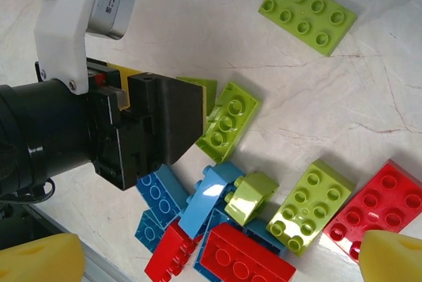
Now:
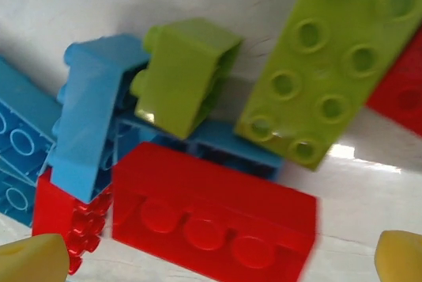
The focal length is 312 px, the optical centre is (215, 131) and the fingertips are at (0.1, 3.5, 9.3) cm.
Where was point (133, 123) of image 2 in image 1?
[221, 212]
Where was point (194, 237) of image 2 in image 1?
[236, 271]
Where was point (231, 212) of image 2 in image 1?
[254, 262]
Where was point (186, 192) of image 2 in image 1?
[237, 249]
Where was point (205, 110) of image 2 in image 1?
[254, 214]
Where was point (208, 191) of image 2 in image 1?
[247, 251]
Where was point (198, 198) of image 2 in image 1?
[242, 253]
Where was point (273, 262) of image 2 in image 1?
out of view
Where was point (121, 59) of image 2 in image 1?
[229, 178]
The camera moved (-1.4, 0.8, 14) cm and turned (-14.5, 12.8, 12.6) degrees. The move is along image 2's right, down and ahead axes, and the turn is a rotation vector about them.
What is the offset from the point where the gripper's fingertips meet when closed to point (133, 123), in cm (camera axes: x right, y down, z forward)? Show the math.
Match in image 1: (221, 212)
Lens distortion: small, but the shift is too small to rely on once the turn is undone
Depth by eye ≈ 11.2 cm
Right of the camera = (x - centre x) · depth / focal length = (133 - 215) · 11.2 / 312 = -2.9 cm
Down from the camera = (y - centre y) · depth / focal length = (123 - 131) · 11.2 / 312 = -0.3 cm
Offset = (right, down, depth) - fingertips = (-2.9, -0.3, 11.2) - (0.1, 3.5, 9.3) = (-3.0, -3.8, 1.9) cm
Between the fingers? no
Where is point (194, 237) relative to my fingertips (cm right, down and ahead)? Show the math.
Match in image 1: (236, 271)
Lens distortion: small
Corrected for the turn = (236, 271) rotated by (14.5, -12.8, -12.6) degrees = (187, 185)
Disparity in y = 185 - 237 = -52 px
Pixels from centre = 185 - 131 = 54 px
Depth = (focal length · move down - pixels from centre · move ahead) / disparity = (312 · 0.8 - 54 · 14) / (-52) = (249.6 - 756) / (-52) = -506.4 / (-52) = 9.7 cm
Right of the camera = (x - centre x) · depth / focal length = (194 - 215) · 9.7 / 312 = -0.7 cm
Down from the camera = (y - centre y) · depth / focal length = (237 - 131) · 9.7 / 312 = 3.3 cm
Offset = (right, down, depth) - fingertips = (-0.7, 3.3, 9.7) - (0.1, 3.5, 9.3) = (-0.8, -0.2, 0.4) cm
Between the fingers? yes
